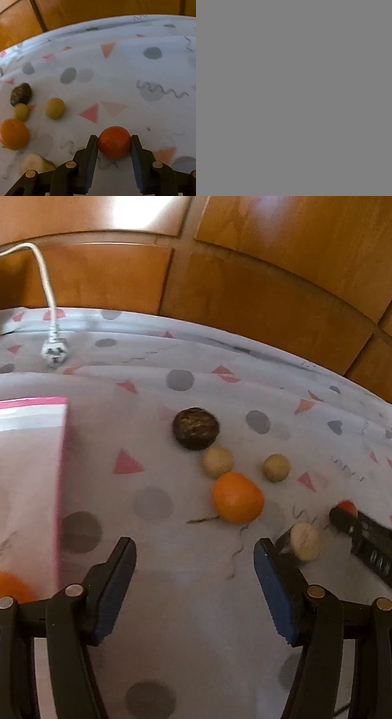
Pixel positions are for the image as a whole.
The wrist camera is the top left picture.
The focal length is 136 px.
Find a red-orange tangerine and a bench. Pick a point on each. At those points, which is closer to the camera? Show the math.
Red-orange tangerine: pixel (114, 145), depth ≈ 10.5 cm
Bench: pixel (160, 81), depth ≈ 16.9 cm
Depths: 10.5 < 16.9
Closer to the camera: red-orange tangerine
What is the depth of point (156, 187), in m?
0.063
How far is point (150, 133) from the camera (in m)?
0.129
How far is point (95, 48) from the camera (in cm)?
20.1
